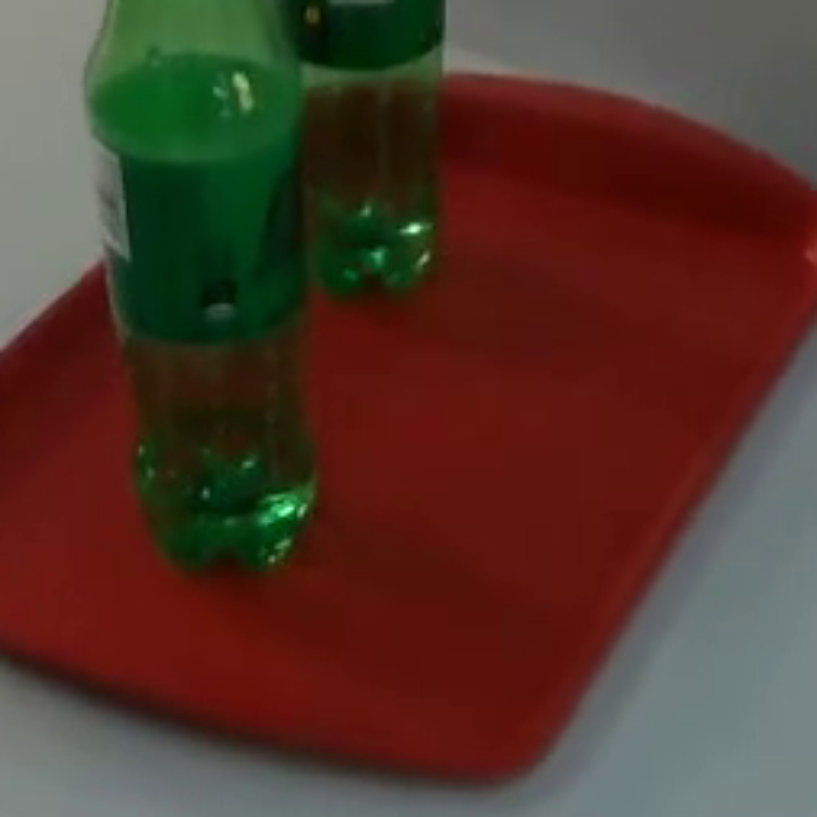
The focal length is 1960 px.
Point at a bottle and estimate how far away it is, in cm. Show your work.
Pixel: (192, 69)
Opposite edges: (102, 201), (302, 194)
Apparent span = √((302 − 102)² + (201 − 194)²) = 200 px
Real span ≈ 5.8 cm
Depth = focal length × real span / apparent span = 1960 × 5.8 / 200 = 56.8 cm
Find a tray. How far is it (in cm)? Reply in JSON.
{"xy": [527, 418], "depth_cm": 72.0}
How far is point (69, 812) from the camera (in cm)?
58.7
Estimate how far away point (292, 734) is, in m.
0.590
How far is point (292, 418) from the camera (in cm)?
63.9
